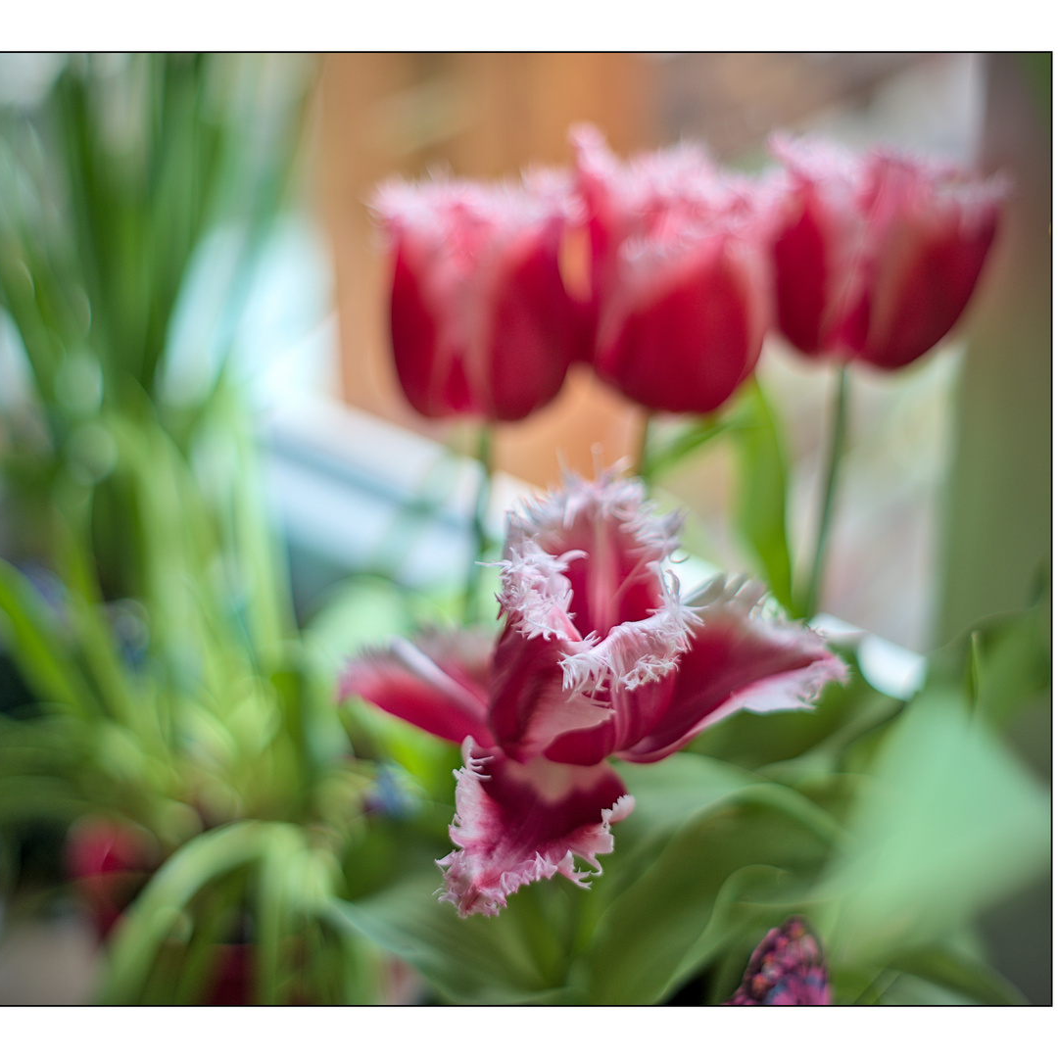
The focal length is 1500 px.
farther from lens, the open tulip bloom at (580, 684) or the tulip bud at (673, 274) = The tulip bud
the tulip bud at (673, 274) width = 43 mm
the tulip bud at (673, 274) major axis length = 64 mm
